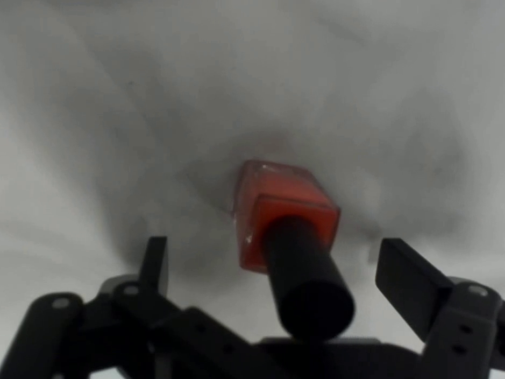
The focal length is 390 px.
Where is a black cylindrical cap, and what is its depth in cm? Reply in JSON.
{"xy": [313, 299], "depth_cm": 9.1}
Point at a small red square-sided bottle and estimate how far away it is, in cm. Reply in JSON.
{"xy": [280, 191], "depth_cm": 12.4}
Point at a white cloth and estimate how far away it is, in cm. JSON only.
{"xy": [65, 119], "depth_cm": 15.4}
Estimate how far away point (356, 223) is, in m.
0.17
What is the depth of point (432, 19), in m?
0.14
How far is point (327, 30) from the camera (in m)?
0.14
